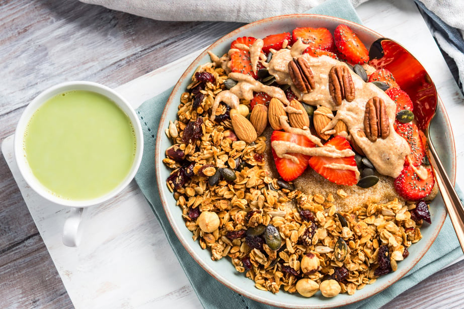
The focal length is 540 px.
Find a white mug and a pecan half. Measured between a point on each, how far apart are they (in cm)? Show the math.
White mug: at (44, 191), depth: about 32.1 cm
Pecan half: at (376, 119), depth: about 33.2 cm
Difference in the image plane: about 20.6 cm
Depth difference = 33.2 - 32.1 = 1.1 cm
Total distance = sqrt(difference in the image plane^2 + depth difference^2) = sqrt(20.6^2 + 1.1^2) = 20.6 cm
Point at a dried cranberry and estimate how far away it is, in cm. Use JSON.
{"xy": [383, 262], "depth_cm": 33.5}
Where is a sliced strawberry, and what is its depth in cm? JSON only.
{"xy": [289, 164], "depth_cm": 34.0}
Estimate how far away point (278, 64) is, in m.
0.344
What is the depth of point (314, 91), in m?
0.342
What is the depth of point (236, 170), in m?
0.342
